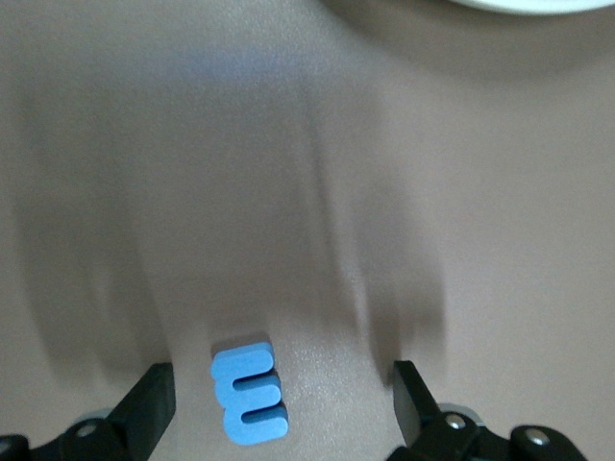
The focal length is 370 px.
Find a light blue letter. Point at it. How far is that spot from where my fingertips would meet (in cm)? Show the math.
Where the fingertips would meet: pixel (285, 367), depth ≈ 16.4 cm
Light blue letter: pixel (250, 394), depth ≈ 14.0 cm
Ahead = object depth − fingertip depth = 14.0 − 16.4 = -2.4 cm
Right of the fingertips ≈ -1.2 cm
Down from the fingertips ≈ 0.2 cm
Total distance = √(ahead² + right² + down²) = √((-2.4)² + (-1.2)² + 0.2²) = 2.7 cm
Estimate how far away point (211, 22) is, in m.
0.134
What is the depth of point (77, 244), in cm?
13.6
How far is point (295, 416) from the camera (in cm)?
15.0
